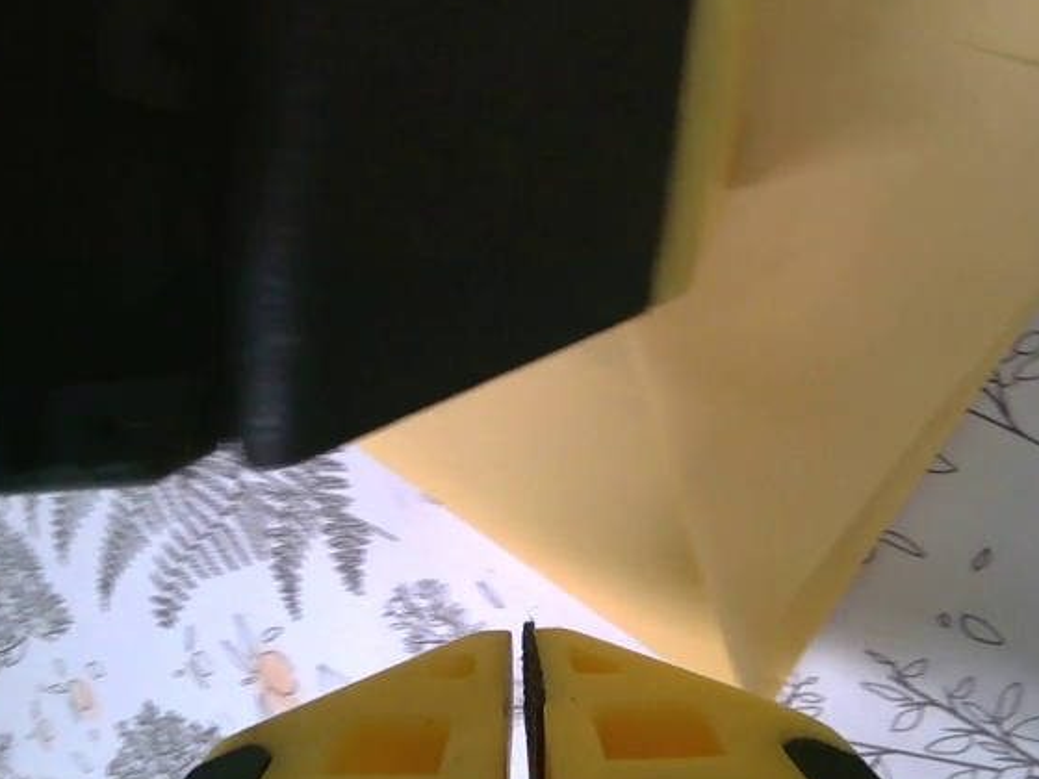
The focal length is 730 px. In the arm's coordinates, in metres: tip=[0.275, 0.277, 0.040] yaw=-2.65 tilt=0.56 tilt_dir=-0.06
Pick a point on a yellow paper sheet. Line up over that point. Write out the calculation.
Yellow paper sheet: pixel (700, 468)
Spot straight below the gripper: (600, 579)
Offset right in the image ≈ 0.015 m
Offset up in the image ≈ 0.020 m
Image right, in the arm's axes = (cos(yaw), sin(yaw)) = (cos(-2.65), sin(-2.65)) = (-0.882, -0.472)
Image up, in the arm's axes = (-sin(yaw), cos(yaw)) = (0.472, -0.882)
Move = offset right × image right + offset up × image up = 0.015 × (-0.882, -0.472) + 0.020 × (0.472, -0.882) = (-0.004, -0.025) m
Goal = tip + move = (0.275, 0.277) + (-0.004, -0.025) = (0.271, 0.252) m
Length of the move = √((-0.004)² + (-0.025)²) = 0.025 m
Lined up before the move (within 0.02 m)? 0.025 ≥ 0.02, so no
